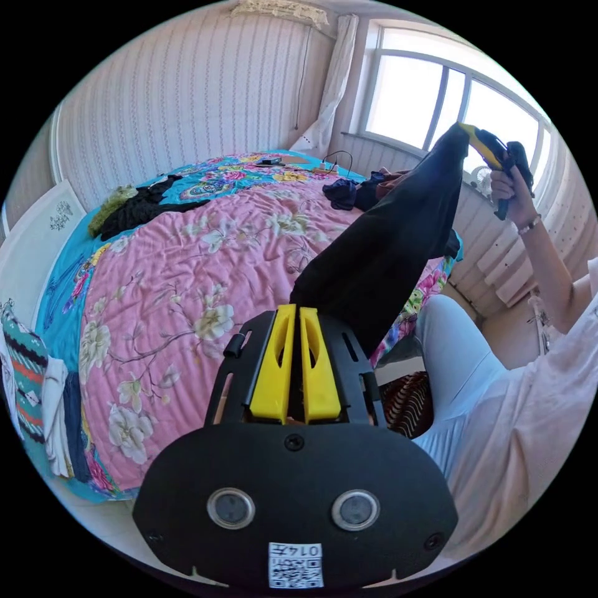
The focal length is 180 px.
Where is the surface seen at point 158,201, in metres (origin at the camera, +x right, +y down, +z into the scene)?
(-0.821, -0.593, 0.699)

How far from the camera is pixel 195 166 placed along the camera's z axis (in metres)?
1.14

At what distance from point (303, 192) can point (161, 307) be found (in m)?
0.80

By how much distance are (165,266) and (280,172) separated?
1034 mm

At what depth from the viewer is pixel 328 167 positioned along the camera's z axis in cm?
114.0

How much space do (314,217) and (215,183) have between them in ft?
2.36

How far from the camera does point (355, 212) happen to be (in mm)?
720

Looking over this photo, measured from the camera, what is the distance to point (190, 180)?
89.3 centimetres

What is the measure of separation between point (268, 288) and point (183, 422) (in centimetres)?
34.0

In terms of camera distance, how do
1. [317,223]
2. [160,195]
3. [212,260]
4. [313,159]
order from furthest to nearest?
1. [313,159]
2. [160,195]
3. [317,223]
4. [212,260]

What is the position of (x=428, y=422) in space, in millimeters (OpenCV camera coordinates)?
(302, 279, 291)

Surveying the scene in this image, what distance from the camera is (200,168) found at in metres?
1.08

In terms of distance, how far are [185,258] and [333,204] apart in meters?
0.66

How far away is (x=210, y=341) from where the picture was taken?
0.32m

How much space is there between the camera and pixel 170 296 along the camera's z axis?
14.46 inches

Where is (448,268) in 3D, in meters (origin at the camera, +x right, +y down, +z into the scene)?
(0.726, -0.175, 0.667)

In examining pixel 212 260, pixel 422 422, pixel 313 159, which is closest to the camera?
pixel 422 422

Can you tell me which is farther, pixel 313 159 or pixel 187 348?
pixel 313 159

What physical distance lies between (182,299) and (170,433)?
29.6 cm

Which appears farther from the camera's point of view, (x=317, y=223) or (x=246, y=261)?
(x=317, y=223)

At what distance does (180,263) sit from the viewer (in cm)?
43.0

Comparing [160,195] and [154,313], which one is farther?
[160,195]

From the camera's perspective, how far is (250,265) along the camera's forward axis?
1.505ft
